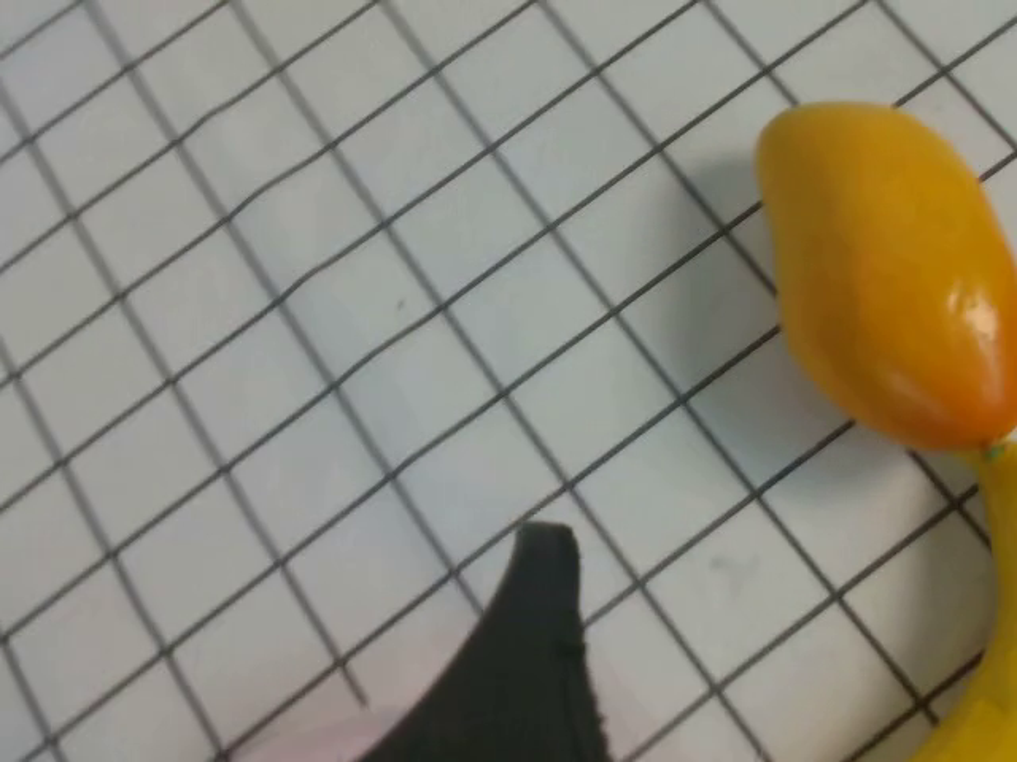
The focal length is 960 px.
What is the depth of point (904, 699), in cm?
29.8
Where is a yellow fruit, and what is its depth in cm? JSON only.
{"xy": [895, 265], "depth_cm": 25.6}
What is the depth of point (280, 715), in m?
0.318
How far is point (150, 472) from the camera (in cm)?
35.0
